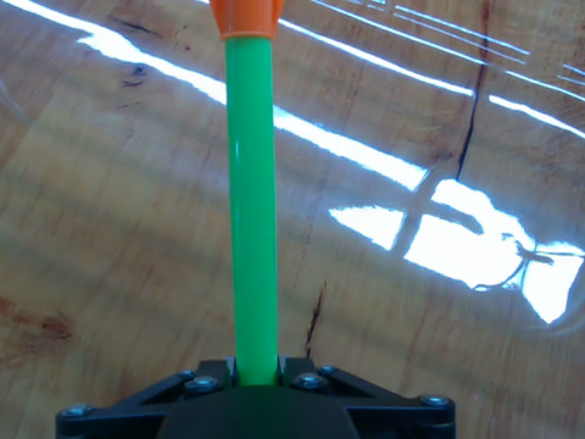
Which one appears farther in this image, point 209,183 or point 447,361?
point 209,183

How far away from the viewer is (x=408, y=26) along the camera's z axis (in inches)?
16.54

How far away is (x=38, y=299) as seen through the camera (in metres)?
0.31

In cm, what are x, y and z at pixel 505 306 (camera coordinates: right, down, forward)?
(12.9, 5.3, 34.4)

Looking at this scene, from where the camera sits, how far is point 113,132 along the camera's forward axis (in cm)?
35.9

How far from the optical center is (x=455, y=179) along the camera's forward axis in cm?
37.5

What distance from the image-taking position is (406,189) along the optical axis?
36.8cm

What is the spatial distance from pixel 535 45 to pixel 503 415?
27.1 cm

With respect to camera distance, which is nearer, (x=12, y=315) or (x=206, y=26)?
(x=12, y=315)

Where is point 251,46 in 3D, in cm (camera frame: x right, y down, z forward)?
(-1.0, -4.3, 13.7)

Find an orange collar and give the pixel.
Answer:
(243, 15)

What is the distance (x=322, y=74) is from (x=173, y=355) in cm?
21.9

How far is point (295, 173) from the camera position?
0.36 meters

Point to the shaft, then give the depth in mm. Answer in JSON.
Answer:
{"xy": [251, 183], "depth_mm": 139}

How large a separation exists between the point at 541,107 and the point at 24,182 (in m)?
0.36

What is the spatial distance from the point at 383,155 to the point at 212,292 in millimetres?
148

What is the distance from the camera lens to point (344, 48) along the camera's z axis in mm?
406

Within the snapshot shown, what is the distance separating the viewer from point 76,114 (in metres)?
0.36

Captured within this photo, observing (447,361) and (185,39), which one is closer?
(447,361)
